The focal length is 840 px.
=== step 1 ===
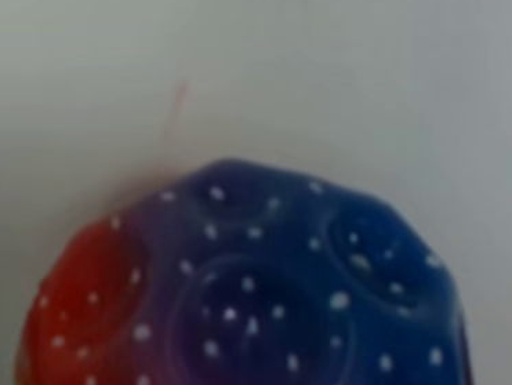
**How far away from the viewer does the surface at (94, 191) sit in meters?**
0.147 m

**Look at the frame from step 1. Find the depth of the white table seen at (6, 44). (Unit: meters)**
0.139 m

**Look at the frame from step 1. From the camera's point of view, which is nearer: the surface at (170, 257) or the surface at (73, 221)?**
the surface at (170, 257)

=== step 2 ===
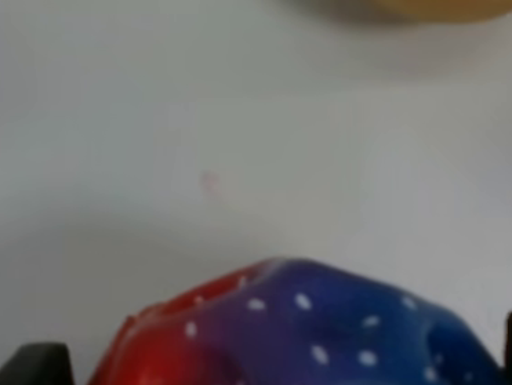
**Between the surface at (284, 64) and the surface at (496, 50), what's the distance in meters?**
0.045 m

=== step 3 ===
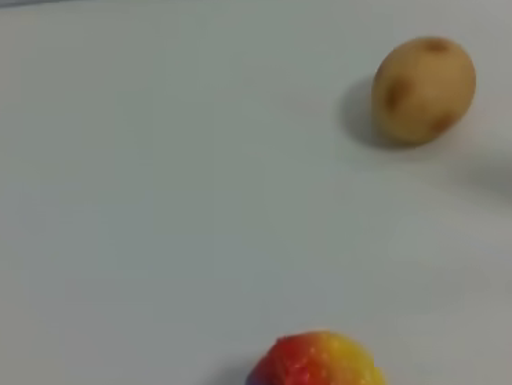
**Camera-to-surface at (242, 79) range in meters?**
0.623 m

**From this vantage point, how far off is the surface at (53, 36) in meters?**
0.688 m

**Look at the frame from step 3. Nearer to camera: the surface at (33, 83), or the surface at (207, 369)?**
the surface at (207, 369)

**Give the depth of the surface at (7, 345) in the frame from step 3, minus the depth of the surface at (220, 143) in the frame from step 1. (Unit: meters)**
0.330 m

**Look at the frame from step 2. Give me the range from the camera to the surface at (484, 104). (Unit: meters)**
0.177 m

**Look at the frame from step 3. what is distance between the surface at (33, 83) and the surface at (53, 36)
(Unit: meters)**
0.062 m

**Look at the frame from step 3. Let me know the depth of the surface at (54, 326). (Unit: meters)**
0.482 m

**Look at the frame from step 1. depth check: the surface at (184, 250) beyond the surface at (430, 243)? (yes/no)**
no

